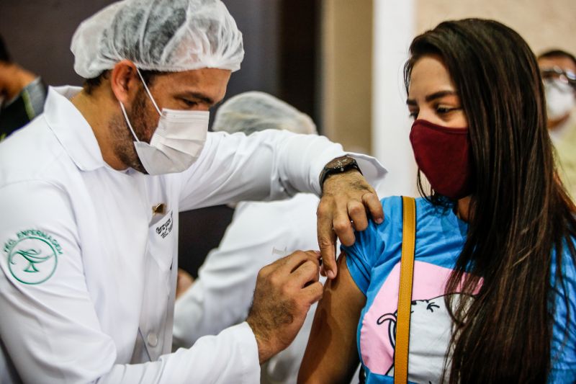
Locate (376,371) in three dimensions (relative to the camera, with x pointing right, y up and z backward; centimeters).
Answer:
(18, -36, -114)

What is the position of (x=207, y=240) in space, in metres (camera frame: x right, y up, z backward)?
(-0.30, -0.18, -2.07)

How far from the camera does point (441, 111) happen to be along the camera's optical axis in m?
1.16

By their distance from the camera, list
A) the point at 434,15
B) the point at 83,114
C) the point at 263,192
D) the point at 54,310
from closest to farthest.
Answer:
the point at 54,310 < the point at 83,114 < the point at 263,192 < the point at 434,15

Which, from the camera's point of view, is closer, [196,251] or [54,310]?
[54,310]

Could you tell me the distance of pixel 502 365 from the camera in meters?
1.11

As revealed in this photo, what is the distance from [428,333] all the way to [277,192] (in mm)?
617

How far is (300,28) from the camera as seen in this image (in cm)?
221

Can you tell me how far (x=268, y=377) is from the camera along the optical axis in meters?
1.83

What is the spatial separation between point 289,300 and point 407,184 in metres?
1.12

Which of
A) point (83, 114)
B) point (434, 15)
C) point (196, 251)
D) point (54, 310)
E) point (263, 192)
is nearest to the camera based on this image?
point (54, 310)

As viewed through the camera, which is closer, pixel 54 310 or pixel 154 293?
pixel 54 310

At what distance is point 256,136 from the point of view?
1.62 m

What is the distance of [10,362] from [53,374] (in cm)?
16

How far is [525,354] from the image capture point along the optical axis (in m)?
1.10

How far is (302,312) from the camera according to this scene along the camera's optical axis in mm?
1211

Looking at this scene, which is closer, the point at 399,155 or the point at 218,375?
the point at 218,375

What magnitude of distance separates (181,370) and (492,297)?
0.65m

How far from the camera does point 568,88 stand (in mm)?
2635

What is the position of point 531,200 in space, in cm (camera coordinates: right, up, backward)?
(51, -2, -118)

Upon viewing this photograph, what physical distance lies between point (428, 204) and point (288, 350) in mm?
713

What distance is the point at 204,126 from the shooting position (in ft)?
4.25

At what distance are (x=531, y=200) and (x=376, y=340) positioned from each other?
44cm
